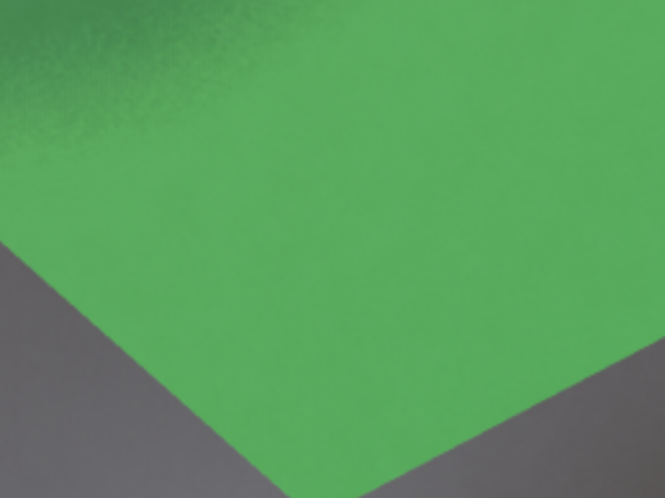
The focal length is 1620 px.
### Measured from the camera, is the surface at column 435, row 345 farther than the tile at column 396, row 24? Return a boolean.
True

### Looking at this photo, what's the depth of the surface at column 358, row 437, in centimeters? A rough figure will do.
It's 20 centimeters away.

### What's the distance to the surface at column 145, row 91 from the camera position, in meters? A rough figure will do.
The camera is 0.17 meters from the surface at column 145, row 91.

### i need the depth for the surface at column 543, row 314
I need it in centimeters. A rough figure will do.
19 centimeters or so.

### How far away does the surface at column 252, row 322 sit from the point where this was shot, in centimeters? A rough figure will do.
Somewhere near 19 centimeters.

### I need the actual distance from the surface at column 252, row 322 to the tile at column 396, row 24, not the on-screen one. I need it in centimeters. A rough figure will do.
It comes to 4 centimeters.

